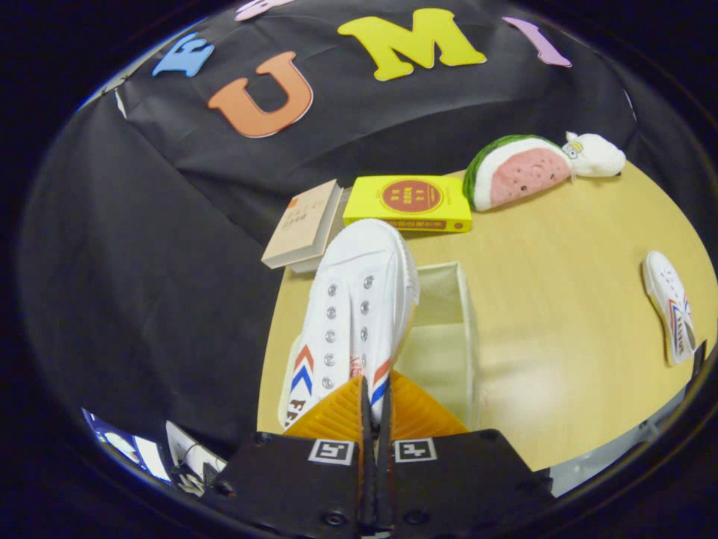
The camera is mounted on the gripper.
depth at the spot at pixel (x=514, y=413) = 0.225 m
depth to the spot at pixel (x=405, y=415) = 0.091 m
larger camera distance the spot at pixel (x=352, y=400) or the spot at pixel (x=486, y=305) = the spot at pixel (x=486, y=305)
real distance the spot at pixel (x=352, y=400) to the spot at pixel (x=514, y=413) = 0.294 m
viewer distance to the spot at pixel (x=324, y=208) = 0.543 m
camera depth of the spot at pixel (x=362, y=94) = 0.512 m
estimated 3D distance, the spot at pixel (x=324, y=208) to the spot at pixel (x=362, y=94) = 0.423 m
